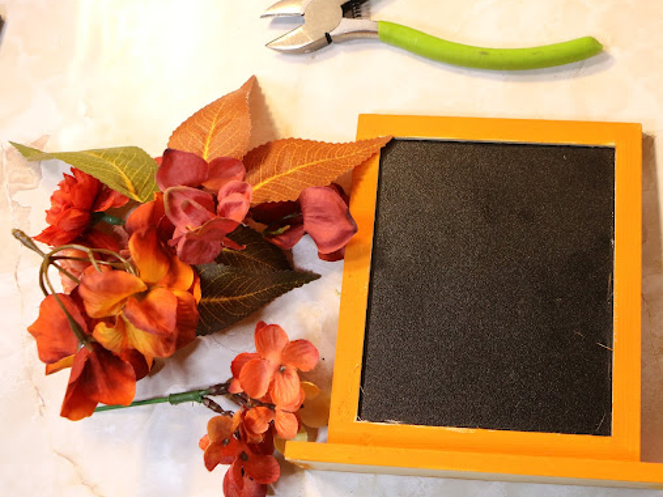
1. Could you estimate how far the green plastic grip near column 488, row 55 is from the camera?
around 486 millimeters
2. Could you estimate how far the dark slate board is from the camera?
around 463 millimeters
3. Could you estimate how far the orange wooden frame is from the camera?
around 447 millimeters
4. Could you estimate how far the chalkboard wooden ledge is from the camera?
around 433 millimeters
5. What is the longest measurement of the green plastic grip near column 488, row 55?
around 106 millimeters
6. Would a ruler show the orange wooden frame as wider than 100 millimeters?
yes
